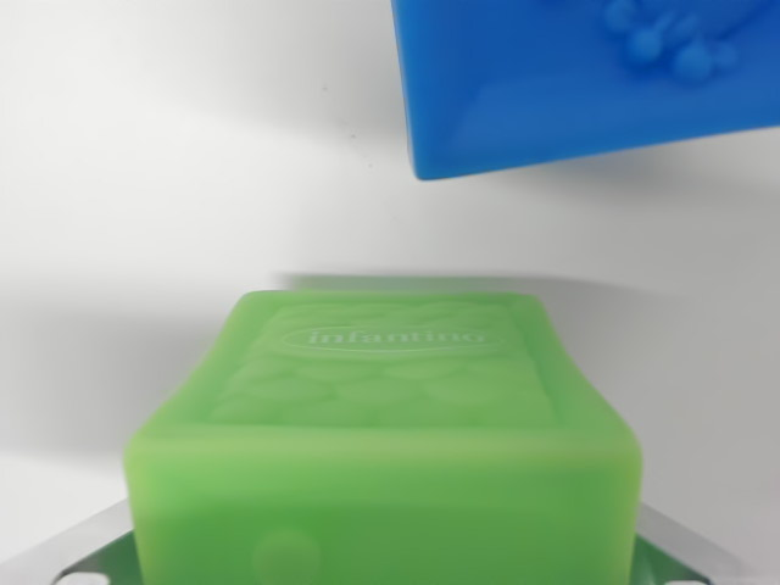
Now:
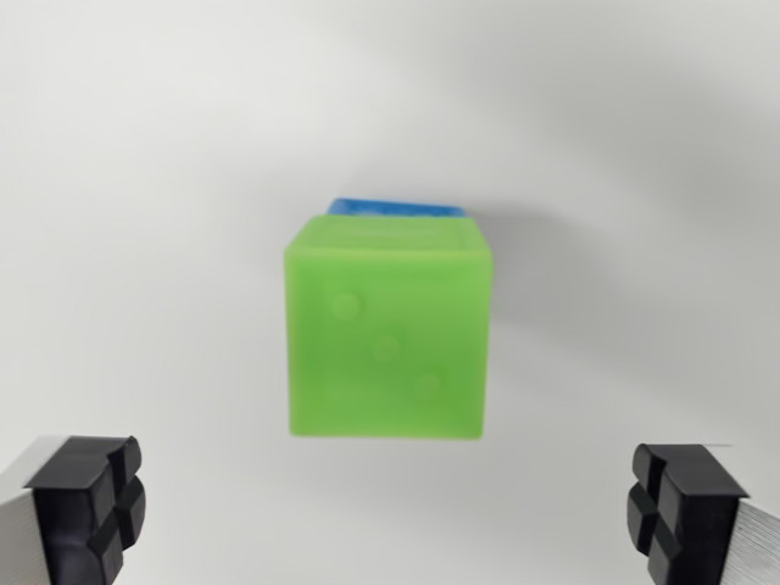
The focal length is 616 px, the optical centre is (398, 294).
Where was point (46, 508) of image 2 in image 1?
moved
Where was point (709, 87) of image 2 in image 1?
out of view
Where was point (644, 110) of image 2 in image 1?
out of view
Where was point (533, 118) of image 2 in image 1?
out of view
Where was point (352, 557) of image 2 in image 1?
out of view
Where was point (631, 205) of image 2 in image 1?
out of view
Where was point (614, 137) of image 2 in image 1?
out of view
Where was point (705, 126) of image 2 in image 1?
out of view
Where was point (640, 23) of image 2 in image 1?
out of view
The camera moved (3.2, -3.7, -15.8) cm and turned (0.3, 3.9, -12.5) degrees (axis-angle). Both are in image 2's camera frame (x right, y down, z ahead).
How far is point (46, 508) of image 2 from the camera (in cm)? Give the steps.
In image 1: it moved, so can't triangulate
Depth ≈ 9.4 cm
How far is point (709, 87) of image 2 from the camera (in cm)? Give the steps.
In image 1: out of view, so can't triangulate
Depth ≈ 24.5 cm
